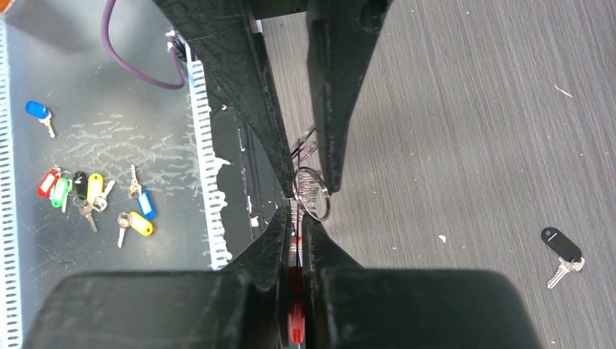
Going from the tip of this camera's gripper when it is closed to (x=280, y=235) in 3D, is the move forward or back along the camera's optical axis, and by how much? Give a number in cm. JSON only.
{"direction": "back", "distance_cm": 4.2}

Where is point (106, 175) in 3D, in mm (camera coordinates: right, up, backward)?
(-312, 4, -492)

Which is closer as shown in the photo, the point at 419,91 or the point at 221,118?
the point at 419,91

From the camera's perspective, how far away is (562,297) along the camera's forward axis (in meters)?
0.38

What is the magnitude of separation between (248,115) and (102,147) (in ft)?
1.64

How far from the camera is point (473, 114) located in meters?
0.41

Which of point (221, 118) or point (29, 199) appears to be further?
point (29, 199)

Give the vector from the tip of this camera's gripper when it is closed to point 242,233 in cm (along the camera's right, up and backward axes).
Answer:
(-8.4, -5.9, -29.7)

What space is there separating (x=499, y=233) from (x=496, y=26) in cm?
27.4

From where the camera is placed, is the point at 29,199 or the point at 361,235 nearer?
the point at 361,235

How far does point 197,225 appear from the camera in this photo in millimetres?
460

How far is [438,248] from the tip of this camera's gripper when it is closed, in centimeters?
31.7

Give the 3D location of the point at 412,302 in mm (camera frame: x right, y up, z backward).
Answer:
(11, -13, -33)

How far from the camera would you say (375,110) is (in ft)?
1.42

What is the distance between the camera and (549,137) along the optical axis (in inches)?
15.49

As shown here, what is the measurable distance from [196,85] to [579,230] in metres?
0.55

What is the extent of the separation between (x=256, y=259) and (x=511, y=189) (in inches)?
16.31

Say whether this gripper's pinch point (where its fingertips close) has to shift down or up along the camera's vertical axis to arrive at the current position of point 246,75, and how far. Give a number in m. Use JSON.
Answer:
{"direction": "up", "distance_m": 0.048}

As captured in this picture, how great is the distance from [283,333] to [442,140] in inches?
15.85

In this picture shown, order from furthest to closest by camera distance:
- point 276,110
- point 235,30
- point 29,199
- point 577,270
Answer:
point 29,199 > point 577,270 > point 276,110 > point 235,30

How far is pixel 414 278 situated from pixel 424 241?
15.97 inches

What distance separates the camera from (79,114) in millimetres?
512

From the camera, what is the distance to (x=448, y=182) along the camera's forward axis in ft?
1.34

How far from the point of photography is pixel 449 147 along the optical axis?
1.354ft

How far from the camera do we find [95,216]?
48.9 cm

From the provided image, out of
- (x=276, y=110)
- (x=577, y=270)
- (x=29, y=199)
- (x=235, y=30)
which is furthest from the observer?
(x=29, y=199)

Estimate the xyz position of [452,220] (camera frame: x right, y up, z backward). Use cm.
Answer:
(19.1, -5.4, -40.4)
